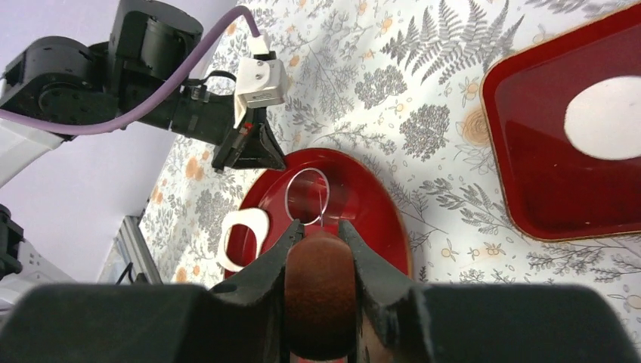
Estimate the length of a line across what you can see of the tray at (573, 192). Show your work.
True size ≈ 16.8 cm
Opposite edges: (560, 35), (560, 240)
Size in the image = 240 - 35 = 205 px
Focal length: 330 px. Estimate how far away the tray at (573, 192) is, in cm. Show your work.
Distance from the camera = focal length * true size / size in the image = 330 * 16.8 / 205 = 27.0 cm
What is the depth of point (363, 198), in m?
0.372
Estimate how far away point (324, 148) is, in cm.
41.2
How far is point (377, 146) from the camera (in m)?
0.390
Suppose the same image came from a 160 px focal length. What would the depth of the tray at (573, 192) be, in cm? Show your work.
Distance from the camera = focal length * true size / size in the image = 160 * 16.8 / 205 = 13.1 cm
